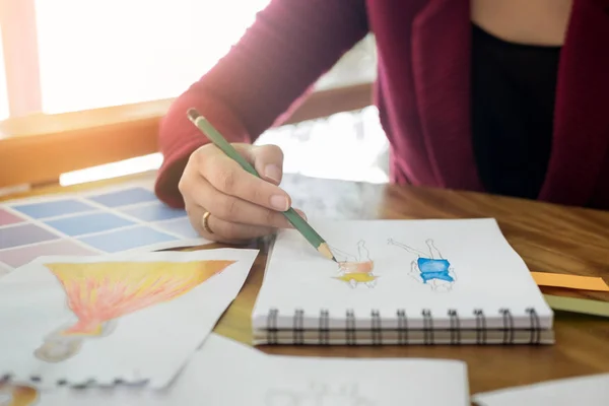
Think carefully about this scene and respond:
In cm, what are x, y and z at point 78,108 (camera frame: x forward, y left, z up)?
(126, 44, 18)

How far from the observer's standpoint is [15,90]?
1182 millimetres

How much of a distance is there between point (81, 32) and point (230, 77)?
51 centimetres

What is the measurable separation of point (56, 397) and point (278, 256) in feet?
0.78

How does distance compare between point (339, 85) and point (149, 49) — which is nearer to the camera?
point (149, 49)

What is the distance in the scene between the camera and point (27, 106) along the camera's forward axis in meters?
1.20

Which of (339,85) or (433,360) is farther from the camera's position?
(339,85)

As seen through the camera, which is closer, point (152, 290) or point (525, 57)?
point (152, 290)

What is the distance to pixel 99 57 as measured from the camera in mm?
1266

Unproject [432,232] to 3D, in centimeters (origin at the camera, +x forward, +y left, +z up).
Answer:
(65, -13, -3)

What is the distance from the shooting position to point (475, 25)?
94 centimetres

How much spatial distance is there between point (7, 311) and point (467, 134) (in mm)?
650

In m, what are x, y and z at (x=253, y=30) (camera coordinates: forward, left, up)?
(0.92, 0.07, 0.24)

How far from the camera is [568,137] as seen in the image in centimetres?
86

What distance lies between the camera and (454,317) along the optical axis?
466 mm

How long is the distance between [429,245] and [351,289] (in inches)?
5.3

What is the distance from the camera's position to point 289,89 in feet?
3.18

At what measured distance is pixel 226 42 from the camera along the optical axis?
1.45m

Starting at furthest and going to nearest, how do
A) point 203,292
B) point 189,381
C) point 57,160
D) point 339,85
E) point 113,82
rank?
point 339,85 > point 113,82 > point 57,160 > point 203,292 > point 189,381

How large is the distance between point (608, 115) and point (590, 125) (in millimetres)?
26

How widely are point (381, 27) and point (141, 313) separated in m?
0.62

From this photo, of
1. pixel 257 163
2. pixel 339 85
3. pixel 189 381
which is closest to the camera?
pixel 189 381

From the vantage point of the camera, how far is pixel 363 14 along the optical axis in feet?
3.42
